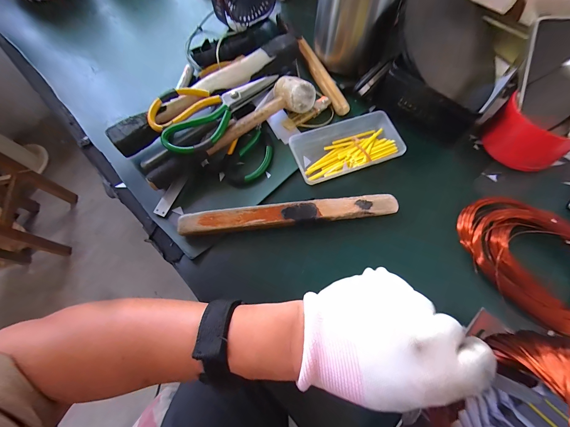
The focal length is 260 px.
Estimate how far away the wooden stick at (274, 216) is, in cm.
33.5
